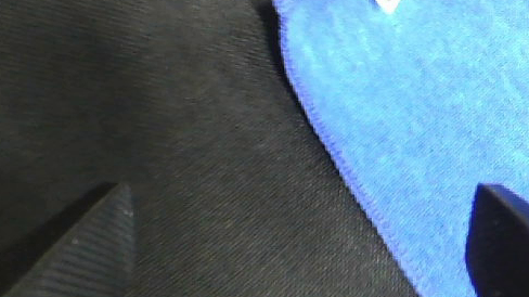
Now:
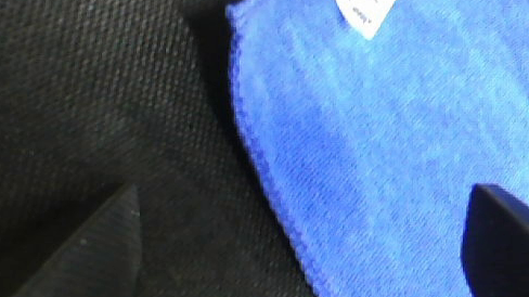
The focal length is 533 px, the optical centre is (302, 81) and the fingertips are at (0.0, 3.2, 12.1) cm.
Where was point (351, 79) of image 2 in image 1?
[382, 45]
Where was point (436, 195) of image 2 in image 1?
[459, 132]
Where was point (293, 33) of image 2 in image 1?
[333, 13]
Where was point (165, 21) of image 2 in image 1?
[242, 12]
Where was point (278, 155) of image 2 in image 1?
[322, 99]
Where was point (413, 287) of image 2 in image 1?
[436, 198]
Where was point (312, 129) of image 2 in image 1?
[350, 81]
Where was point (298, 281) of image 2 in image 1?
[341, 185]
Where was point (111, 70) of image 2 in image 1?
[210, 45]
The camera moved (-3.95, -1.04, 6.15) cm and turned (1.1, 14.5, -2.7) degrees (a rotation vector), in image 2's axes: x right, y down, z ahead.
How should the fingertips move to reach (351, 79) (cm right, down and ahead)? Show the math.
Match in image 1: (382, 45)
Lens distortion: small
Corrected for the turn = (382, 45) rotated by (-1.1, -14.5, 2.7) degrees = (248, 56)
Disparity in x = 248 - 351 = -103 px
Pixels from centre = 248 - 302 = -54 px
Depth = (focal length * move right - pixels from centre * move ahead) / disparity = (533 * (-3.95) - (-54) * 6.15) / (-103) = (-2105.35 - (-332.1)) / (-103) = -1773.25 / (-103) = 17.2 cm
Right of the camera = (x - centre x) * depth / focal length = (351 - 302) * 17.2 / 533 = 1.6 cm
Down from the camera = (y - centre y) * depth / focal length = (79 - 81) * 17.2 / 533 = -0.1 cm
From the fingertips = (right, down, depth) - fingertips = (1.6, -0.1, 17.2) - (0.0, 3.2, 12.1) = (1.6, -3.3, 5.1) cm
Between the fingers? no
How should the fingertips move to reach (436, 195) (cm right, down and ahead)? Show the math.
Match in image 1: (459, 132)
Lens distortion: small
Corrected for the turn = (459, 132) rotated by (-1.1, -14.5, 2.7) degrees = (317, 144)
Disparity in x = 317 - 436 = -119 px
Pixels from centre = 317 - 302 = 15 px
Depth = (focal length * move right - pixels from centre * move ahead) / disparity = (533 * (-3.95) - 15 * 6.15) / (-119) = (-2105.35 - 92.25) / (-119) = -2197.6 / (-119) = 18.5 cm
Right of the camera = (x - centre x) * depth / focal length = (436 - 302) * 18.5 / 533 = 4.7 cm
Down from the camera = (y - centre y) * depth / focal length = (195 - 81) * 18.5 / 533 = 4.0 cm
From the fingertips = (right, down, depth) - fingertips = (4.7, 4.0, 18.5) - (0.0, 3.2, 12.1) = (4.7, 0.8, 6.4) cm
Between the fingers? no
